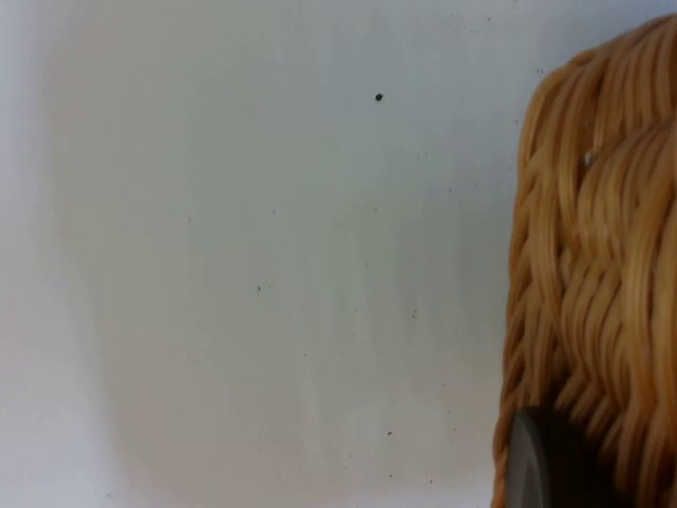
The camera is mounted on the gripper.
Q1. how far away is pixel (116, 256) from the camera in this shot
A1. The camera is 19 cm from pixel (116, 256).

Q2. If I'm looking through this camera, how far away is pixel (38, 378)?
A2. 18 cm.

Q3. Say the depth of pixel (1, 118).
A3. Around 18 cm.

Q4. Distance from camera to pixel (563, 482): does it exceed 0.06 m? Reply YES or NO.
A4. YES

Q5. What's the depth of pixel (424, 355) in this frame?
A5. It's about 22 cm away.

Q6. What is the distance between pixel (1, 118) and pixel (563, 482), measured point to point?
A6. ~17 cm

